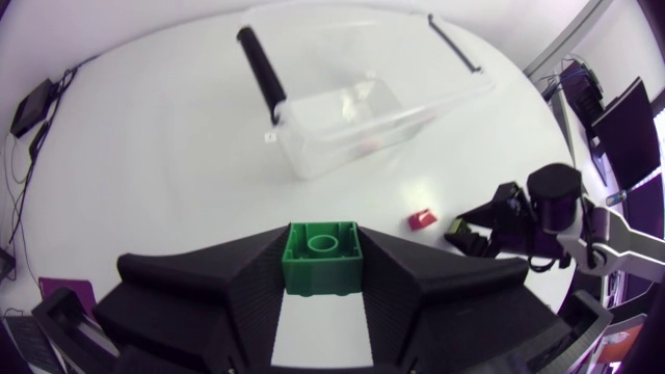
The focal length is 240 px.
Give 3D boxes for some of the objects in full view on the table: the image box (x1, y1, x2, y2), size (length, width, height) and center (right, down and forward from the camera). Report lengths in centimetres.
- red plastic block: [407, 209, 437, 231], [3.5, 2.2, 3.2], [12.8, 5.0, 33.1] cm

